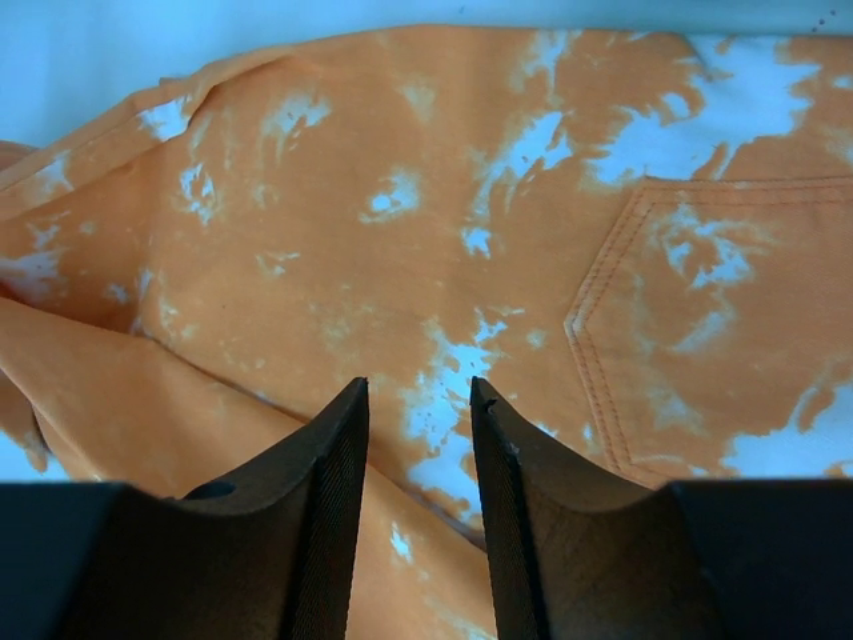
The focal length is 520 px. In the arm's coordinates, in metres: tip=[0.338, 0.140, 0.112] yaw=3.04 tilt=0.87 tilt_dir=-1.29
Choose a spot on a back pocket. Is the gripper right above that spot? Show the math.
Back pocket: at (709, 323)
Spot straight below the gripper: (507, 350)
Error right in the image ≈ 0.084 m
Error up in the image ≈ 0.016 m
Image right, in the arm's axes = (cos(yaw), sin(yaw)) = (cos(3.04), sin(3.04)) = (-0.995, 0.101)
Image up, in the arm's axes = (-sin(yaw), cos(yaw)) = (-0.101, -0.995)
Move = error right × image right + error up × image up = 0.084 × (-0.995, 0.101) + 0.016 × (-0.101, -0.995) = (-0.085, -0.007) m
Goal = tip + move = (0.338, 0.140) + (-0.085, -0.007) = (0.253, 0.133) m
Distance to move = √((-0.085)² + (-0.007)²) = 0.085 m
Lined up (within 0.02 m)? 0.085 ≥ 0.02, so no
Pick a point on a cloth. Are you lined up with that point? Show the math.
Cloth: at (591, 220)
Spot straight below the gripper: (507, 350)
Error right in the image ≈ 0.037 m
Error up in the image ≈ 0.059 m
Image right, in the arm's axes = (cos(yaw), sin(yaw)) = (cos(3.04), sin(3.04)) = (-0.995, 0.101)
Image up, in the arm's axes = (-sin(yaw), cos(yaw)) = (-0.101, -0.995)
Move = error right × image right + error up × image up = 0.037 × (-0.995, 0.101) + 0.059 × (-0.101, -0.995) = (-0.043, -0.055) m
Goal = tip + move = (0.338, 0.140) + (-0.043, -0.055) = (0.295, 0.085) m
Distance to move = √((-0.043)² + (-0.055)²) = 0.070 m
Lined up (within 0.02 m)? 0.070 ≥ 0.02, so no
